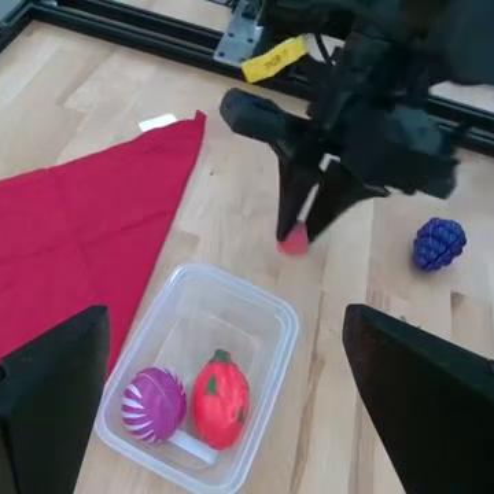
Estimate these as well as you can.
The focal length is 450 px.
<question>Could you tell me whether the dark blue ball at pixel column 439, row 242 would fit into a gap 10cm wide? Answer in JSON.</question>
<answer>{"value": true}</answer>
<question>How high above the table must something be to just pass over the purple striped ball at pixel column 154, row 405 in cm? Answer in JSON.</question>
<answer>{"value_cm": 4.8}</answer>
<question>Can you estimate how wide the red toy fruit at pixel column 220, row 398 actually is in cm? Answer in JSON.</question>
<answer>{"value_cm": 4.3}</answer>
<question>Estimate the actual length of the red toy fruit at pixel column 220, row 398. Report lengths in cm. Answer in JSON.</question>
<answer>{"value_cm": 7.6}</answer>
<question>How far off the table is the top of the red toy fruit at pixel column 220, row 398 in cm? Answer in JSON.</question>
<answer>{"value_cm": 4.7}</answer>
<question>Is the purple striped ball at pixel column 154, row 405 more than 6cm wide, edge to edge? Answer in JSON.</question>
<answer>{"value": false}</answer>
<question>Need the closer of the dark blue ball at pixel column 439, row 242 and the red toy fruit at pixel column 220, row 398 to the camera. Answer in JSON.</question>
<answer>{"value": "red toy fruit"}</answer>
